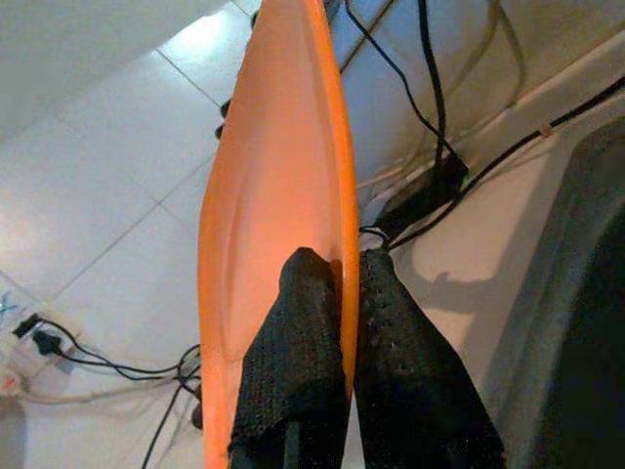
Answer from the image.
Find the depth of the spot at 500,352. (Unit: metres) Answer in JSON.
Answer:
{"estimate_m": 0.219}
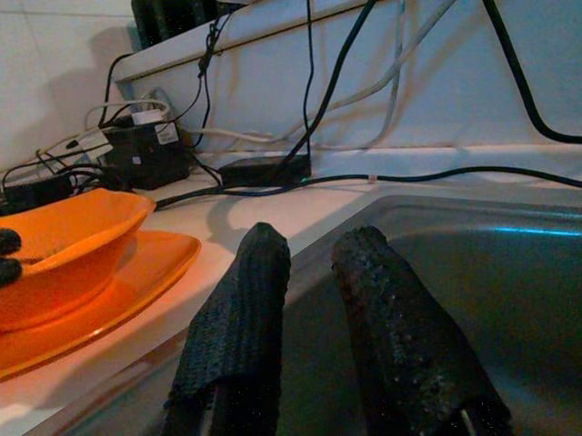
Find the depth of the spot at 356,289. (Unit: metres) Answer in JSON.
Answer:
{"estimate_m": 0.077}
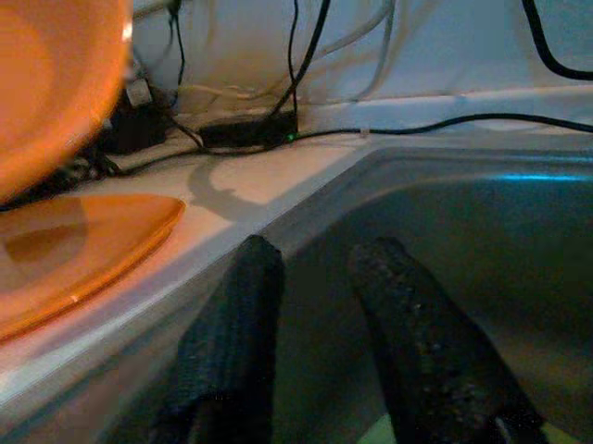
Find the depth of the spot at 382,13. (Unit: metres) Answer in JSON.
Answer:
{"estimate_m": 0.350}
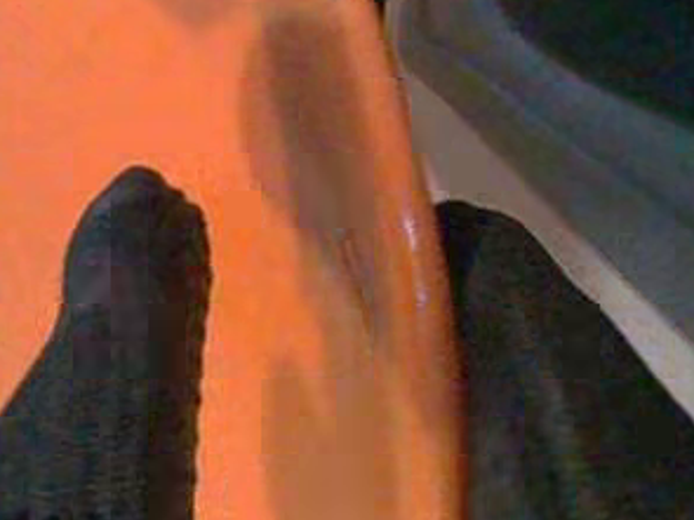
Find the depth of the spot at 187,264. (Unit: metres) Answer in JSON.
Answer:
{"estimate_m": 0.083}
